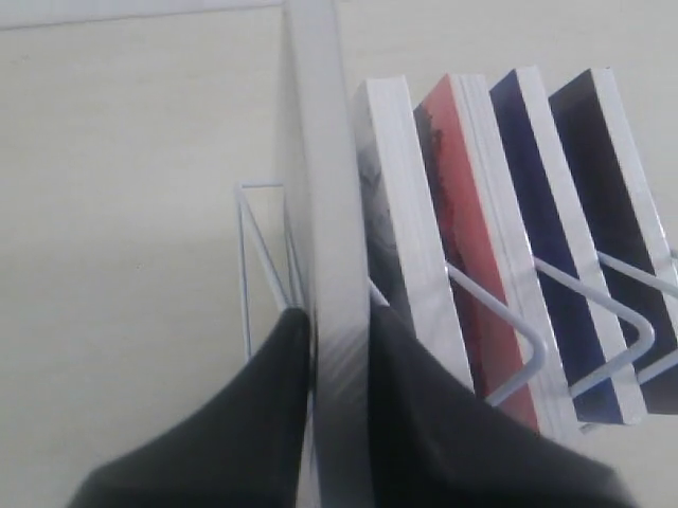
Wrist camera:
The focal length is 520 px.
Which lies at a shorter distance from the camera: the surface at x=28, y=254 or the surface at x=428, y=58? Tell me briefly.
Should be the surface at x=28, y=254.

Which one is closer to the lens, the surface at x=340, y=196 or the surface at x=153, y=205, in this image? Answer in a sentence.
The surface at x=340, y=196 is nearer the lens.

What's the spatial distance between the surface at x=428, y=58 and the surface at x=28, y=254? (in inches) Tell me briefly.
roughly 14.1 inches

